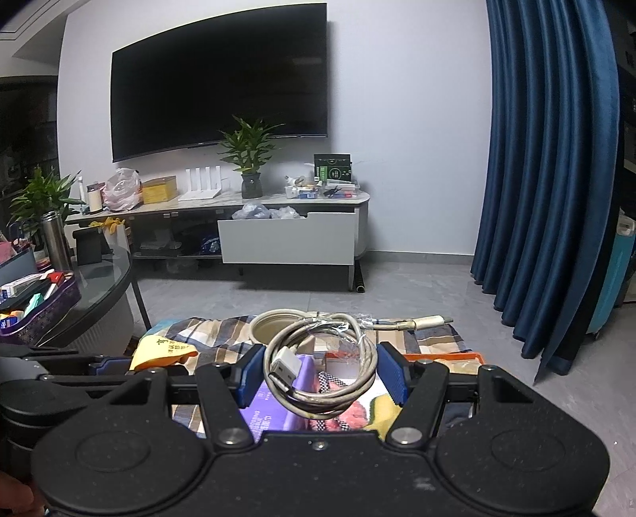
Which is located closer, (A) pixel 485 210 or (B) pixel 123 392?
(B) pixel 123 392

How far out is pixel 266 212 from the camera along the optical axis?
50.67 inches

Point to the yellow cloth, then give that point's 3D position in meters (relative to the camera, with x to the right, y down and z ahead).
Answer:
(163, 350), at (-0.103, 0.048, 0.168)

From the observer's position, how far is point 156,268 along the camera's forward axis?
5.771 ft

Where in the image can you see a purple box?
(270, 405)

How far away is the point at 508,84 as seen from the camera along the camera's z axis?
1010 mm

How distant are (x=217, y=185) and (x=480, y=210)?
1.631m

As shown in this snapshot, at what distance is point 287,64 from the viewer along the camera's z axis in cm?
129.1

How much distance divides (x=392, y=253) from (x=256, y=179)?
0.943 metres

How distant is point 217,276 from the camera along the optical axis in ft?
5.480

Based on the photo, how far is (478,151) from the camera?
4.819 ft

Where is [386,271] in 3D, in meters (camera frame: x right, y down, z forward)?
(0.390, -0.040, 1.734)

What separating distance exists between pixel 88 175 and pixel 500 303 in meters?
2.878

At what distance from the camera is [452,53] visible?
1.216 m

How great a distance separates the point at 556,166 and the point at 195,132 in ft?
5.985

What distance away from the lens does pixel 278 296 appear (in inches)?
58.14

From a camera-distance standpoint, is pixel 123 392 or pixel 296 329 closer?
pixel 123 392

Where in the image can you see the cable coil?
(284, 364)

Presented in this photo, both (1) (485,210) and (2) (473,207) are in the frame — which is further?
(2) (473,207)

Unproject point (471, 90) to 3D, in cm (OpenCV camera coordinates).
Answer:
(88.3, -110.4, 130.4)
